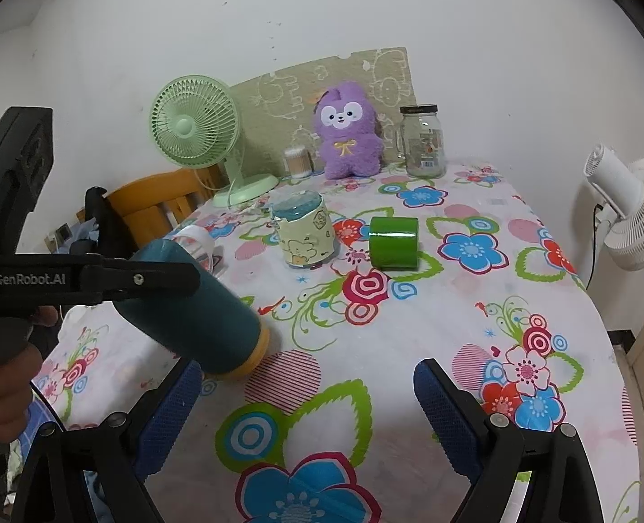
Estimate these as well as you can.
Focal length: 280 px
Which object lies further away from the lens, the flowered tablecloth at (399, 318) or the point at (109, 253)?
The point at (109, 253), I'd say.
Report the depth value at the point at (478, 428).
6.3 cm from the camera.
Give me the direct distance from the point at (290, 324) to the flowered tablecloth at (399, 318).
Around 9.7 cm, point to point.
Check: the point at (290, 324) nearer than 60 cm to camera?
Yes
